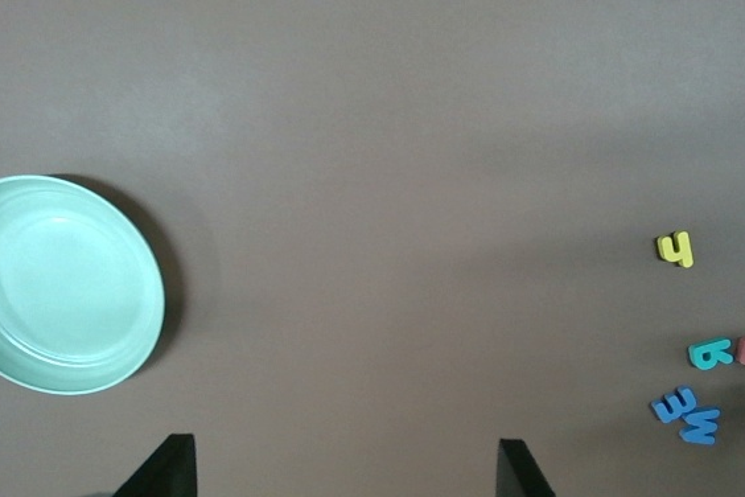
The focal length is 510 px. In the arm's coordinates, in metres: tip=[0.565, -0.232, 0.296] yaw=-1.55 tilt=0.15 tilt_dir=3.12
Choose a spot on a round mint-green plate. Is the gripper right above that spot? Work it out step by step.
Round mint-green plate: at (61, 296)
Going straight down, the gripper lands at: (370, 261)
Error right in the image ~ -0.284 m
Error up in the image ~ -0.028 m
Image right, in the arm's axes = (cos(yaw), sin(yaw)) = (cos(-1.55), sin(-1.55)) = (0.021, -1.000)
Image up, in the arm's axes = (-sin(yaw), cos(yaw)) = (1.000, 0.021)
Move = error right * image right + error up * image up = -0.284 * (0.021, -1.000) + (-0.028) * (1.000, 0.021) = (-0.034, 0.283) m
Goal = tip + move = (0.565, -0.232) + (-0.034, 0.283) = (0.531, 0.051) m
Distance to move = sqrt((-0.034)**2 + 0.283**2) = 0.285 m
Lined up (within 0.02 m)? 0.285 >= 0.02, so no
